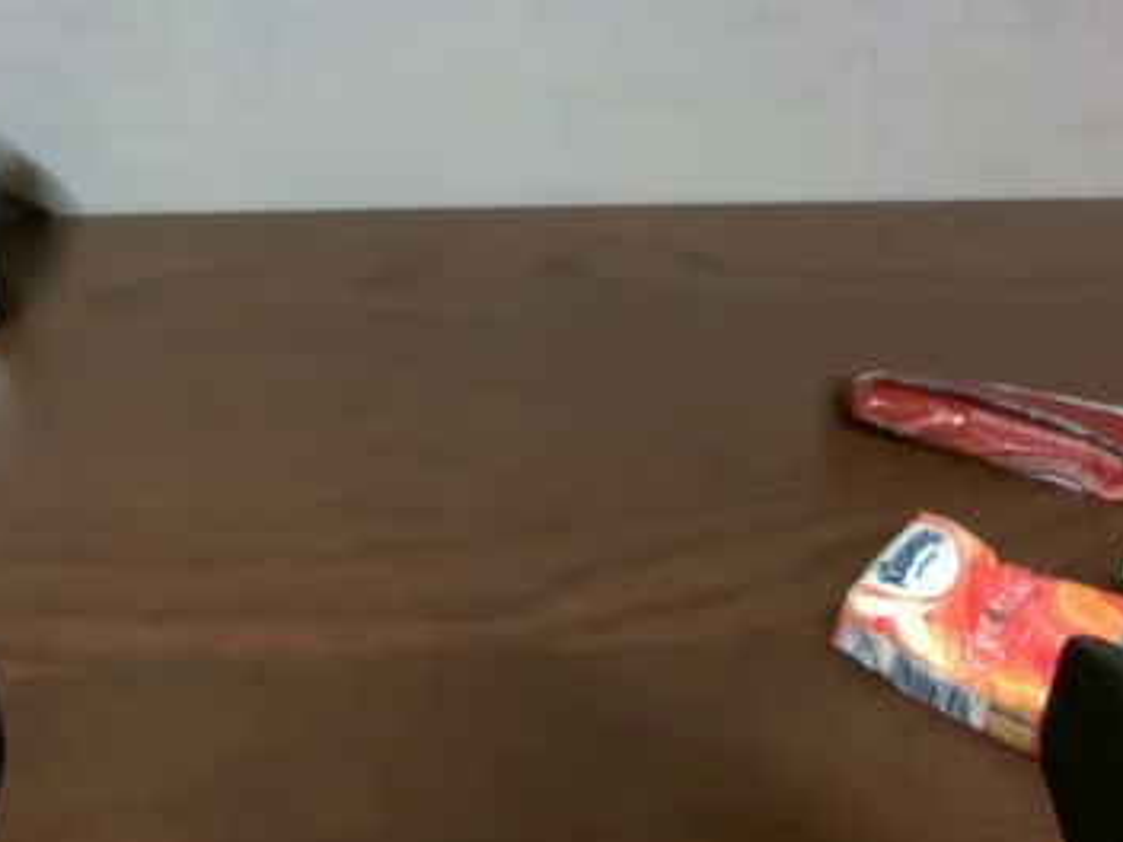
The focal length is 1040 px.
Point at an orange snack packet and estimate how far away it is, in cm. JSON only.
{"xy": [955, 620], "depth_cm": 30.7}
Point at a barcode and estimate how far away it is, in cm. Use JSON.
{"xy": [920, 684], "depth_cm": 30.7}
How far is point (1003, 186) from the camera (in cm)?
65.4
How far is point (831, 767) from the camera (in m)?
0.29
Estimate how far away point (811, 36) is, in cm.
59.1
